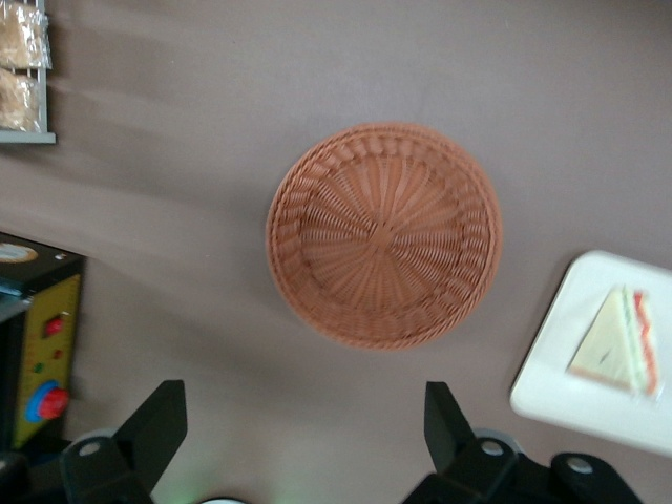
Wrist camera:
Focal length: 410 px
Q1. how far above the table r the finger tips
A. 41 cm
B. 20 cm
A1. A.

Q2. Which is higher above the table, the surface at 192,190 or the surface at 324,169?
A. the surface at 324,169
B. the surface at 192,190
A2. A.

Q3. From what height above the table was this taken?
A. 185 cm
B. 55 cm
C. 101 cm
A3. B.

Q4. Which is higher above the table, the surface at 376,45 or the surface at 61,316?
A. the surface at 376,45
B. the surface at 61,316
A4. B.

